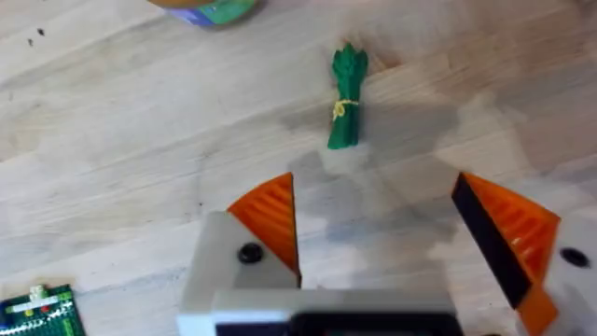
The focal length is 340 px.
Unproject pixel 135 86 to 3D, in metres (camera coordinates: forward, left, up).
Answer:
(0.386, 0.182, 0.097)

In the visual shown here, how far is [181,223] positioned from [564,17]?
0.435 m

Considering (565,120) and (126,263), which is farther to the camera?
(126,263)

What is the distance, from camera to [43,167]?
0.414 metres

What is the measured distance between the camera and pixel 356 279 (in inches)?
14.26

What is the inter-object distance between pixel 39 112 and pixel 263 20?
0.961ft

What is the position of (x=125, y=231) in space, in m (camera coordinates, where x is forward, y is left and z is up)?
(0.402, 0.202, -0.072)

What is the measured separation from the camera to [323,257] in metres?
0.366

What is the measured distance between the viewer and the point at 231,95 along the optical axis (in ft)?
1.208

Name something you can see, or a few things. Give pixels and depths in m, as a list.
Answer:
- vegetable (347,101): 0.325 m

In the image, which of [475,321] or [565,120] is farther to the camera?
[475,321]

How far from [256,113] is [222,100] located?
40mm

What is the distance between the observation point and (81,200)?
40.8 centimetres

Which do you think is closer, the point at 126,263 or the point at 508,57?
the point at 508,57

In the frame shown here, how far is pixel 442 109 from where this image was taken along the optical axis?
33.4 centimetres

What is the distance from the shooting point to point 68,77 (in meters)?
0.399

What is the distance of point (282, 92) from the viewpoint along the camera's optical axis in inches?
14.14

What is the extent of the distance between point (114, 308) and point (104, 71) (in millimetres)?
283
